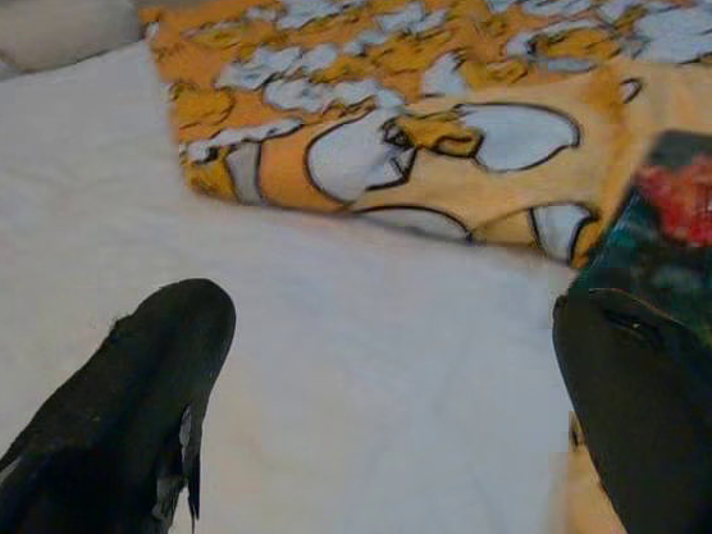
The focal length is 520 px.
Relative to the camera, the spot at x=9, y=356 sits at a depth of 40.2 centimetres.
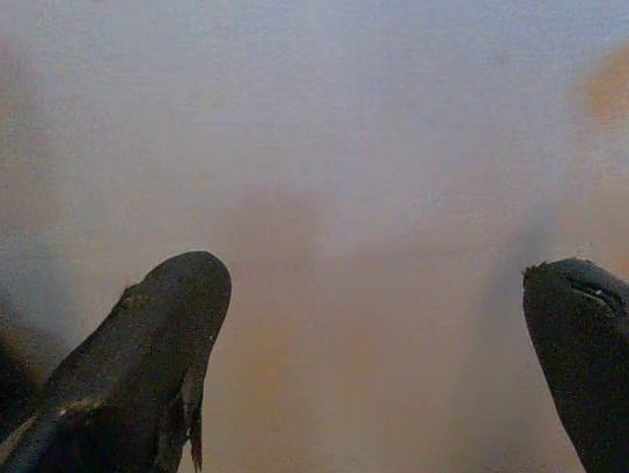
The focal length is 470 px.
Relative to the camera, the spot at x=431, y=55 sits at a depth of 24.7 centimetres.
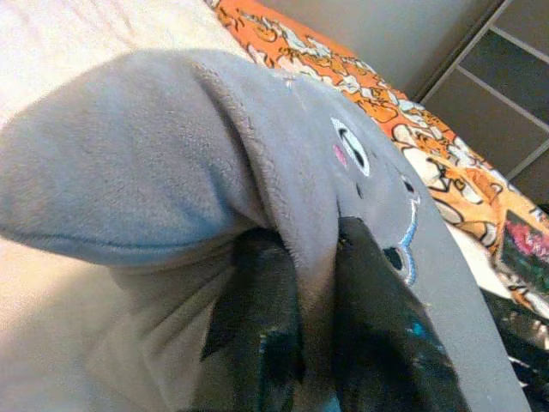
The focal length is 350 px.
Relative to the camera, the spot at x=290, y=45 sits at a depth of 101.1 centimetres.
